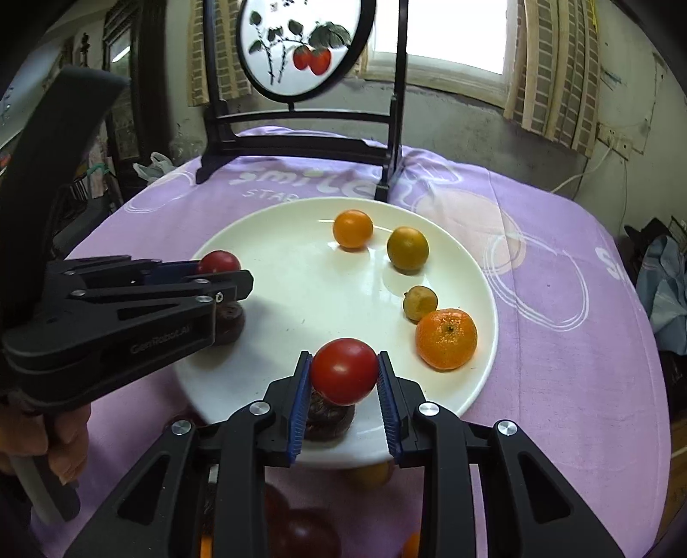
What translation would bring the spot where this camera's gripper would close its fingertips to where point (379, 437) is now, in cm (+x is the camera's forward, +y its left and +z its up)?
(0.4, -1.8, -4.6)

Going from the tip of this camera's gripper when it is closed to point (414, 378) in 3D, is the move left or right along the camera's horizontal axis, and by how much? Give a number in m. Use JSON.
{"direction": "right", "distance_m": 0.047}

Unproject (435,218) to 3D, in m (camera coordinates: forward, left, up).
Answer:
(0.304, -0.112, 0.091)

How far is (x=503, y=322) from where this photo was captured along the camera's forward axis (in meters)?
0.204

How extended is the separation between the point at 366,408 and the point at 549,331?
0.614 feet

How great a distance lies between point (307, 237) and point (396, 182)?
0.630ft

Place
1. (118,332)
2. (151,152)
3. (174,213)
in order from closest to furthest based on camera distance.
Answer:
(118,332), (174,213), (151,152)

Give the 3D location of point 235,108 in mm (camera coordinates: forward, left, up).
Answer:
(940, 510, 860)

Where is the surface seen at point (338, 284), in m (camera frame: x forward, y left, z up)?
(0.229, 0.006, 0.007)

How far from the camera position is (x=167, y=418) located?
146 millimetres

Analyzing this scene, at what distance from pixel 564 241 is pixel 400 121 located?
0.289 m

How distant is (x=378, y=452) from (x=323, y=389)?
1.91 inches

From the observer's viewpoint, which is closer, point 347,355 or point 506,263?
point 347,355

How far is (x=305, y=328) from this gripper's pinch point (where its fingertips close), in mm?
77

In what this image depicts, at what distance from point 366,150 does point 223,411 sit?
0.378 meters

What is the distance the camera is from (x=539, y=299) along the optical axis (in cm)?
21.7

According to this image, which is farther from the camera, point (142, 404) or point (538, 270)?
point (538, 270)

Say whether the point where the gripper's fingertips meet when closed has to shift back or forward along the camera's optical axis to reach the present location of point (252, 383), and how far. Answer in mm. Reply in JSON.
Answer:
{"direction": "forward", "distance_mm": 36}

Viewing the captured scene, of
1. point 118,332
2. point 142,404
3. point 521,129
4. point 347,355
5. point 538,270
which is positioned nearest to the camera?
point 118,332

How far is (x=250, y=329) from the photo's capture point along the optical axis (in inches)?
7.68

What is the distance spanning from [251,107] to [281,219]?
106.0cm

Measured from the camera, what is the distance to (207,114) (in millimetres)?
360

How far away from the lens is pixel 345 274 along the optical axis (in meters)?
0.237

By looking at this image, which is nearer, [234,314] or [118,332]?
[118,332]

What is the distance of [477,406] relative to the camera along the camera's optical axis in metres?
0.160

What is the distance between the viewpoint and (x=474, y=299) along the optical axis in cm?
19.5

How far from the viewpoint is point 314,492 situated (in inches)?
4.91
